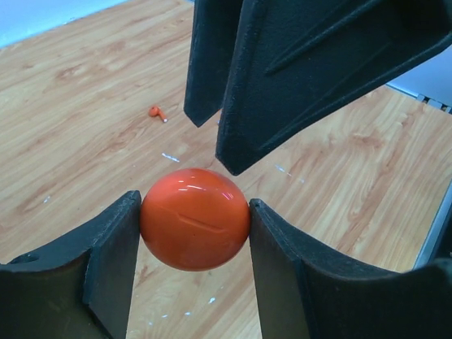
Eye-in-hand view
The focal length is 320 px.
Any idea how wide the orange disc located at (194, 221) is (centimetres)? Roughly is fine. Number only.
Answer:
5
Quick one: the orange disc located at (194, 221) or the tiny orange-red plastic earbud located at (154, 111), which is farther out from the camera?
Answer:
tiny orange-red plastic earbud
